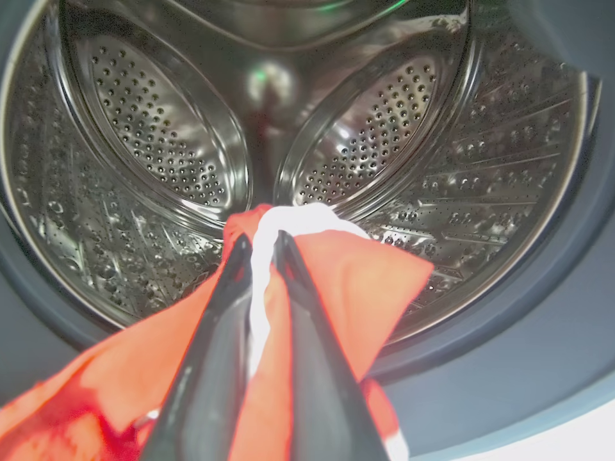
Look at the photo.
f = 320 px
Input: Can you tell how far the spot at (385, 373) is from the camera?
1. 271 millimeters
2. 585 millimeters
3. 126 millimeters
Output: 1.
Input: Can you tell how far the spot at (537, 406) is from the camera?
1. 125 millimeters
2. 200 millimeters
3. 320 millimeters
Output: 2.
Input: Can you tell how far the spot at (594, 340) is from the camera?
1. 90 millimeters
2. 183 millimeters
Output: 2.
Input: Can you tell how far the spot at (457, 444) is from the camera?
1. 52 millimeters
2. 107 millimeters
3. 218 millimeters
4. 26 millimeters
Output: 3.
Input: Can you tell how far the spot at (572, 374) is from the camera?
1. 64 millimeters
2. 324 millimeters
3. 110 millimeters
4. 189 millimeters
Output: 4.
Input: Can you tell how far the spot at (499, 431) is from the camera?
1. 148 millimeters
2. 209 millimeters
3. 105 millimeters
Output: 2.
